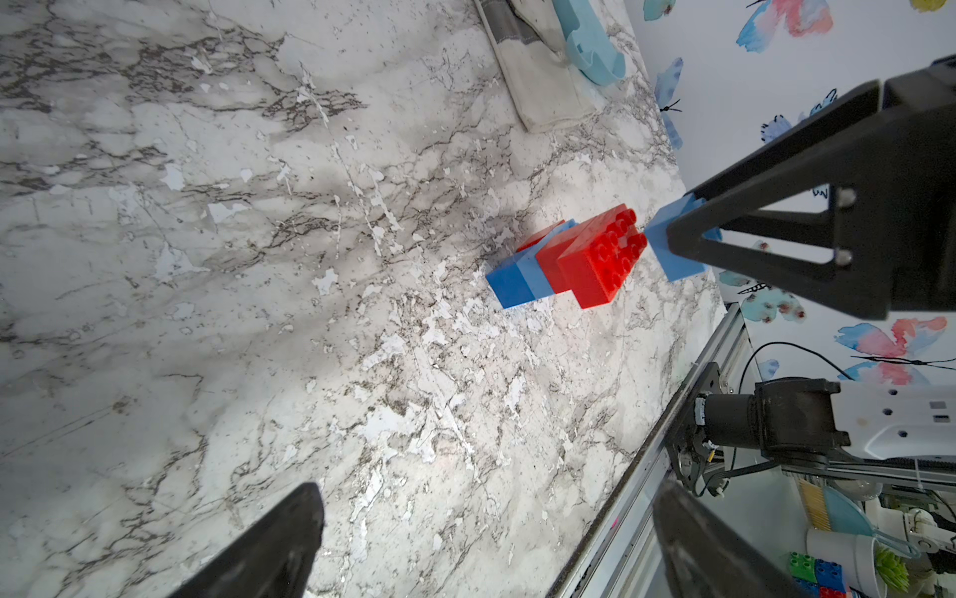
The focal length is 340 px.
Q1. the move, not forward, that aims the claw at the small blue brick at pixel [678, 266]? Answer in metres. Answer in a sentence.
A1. Jog 0.098 m right and 0.028 m up.

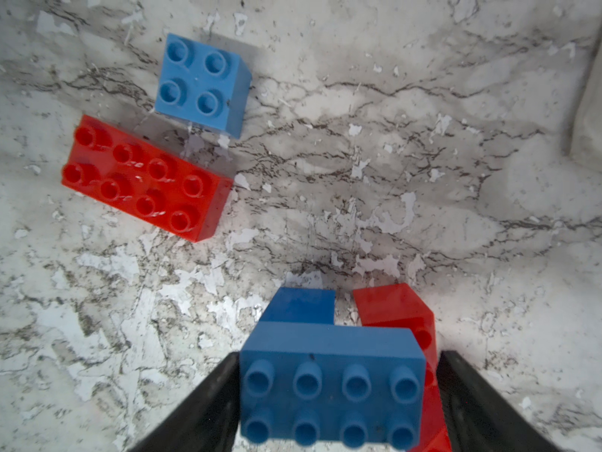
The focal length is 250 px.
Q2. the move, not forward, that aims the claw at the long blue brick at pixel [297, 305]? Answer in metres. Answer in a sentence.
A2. Jog 0.019 m left and 0.004 m up.

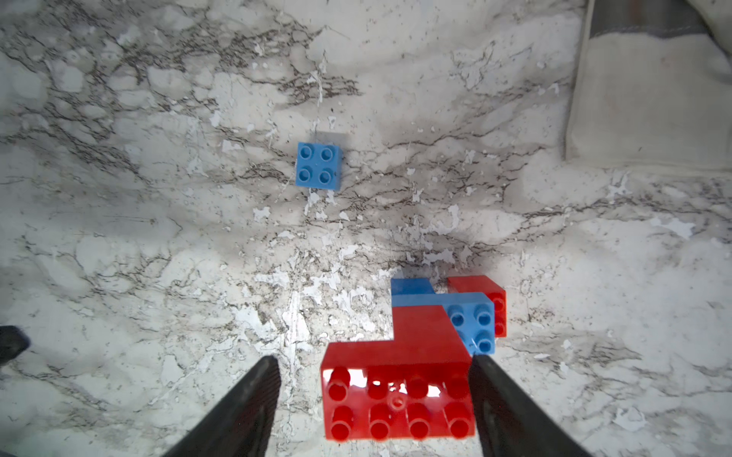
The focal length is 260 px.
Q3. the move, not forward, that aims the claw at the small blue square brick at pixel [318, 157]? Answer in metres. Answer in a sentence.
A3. Jog 0.040 m left and 0.044 m up.

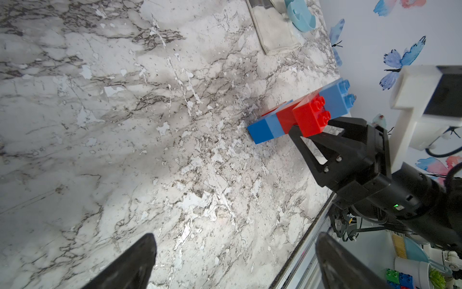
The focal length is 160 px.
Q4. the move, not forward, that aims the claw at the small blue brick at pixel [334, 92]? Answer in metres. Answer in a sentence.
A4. Jog 0.104 m right and 0.059 m up.

